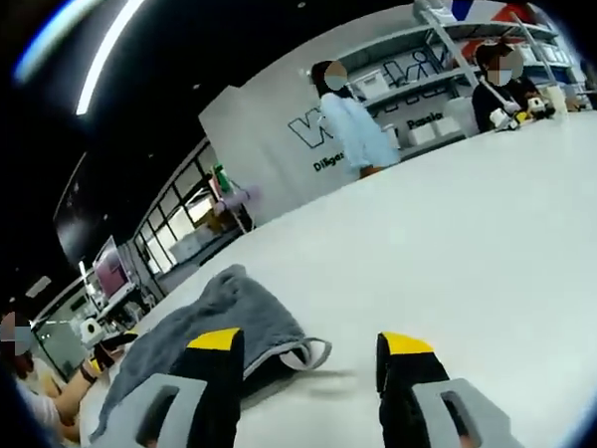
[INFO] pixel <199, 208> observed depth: 13.9 feet.
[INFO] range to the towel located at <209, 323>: 0.8 feet.
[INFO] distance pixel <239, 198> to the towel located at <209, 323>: 7.7 feet.
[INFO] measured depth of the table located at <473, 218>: 0.6 feet.
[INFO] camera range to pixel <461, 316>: 0.3 feet.
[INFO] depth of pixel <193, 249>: 7.4 feet.
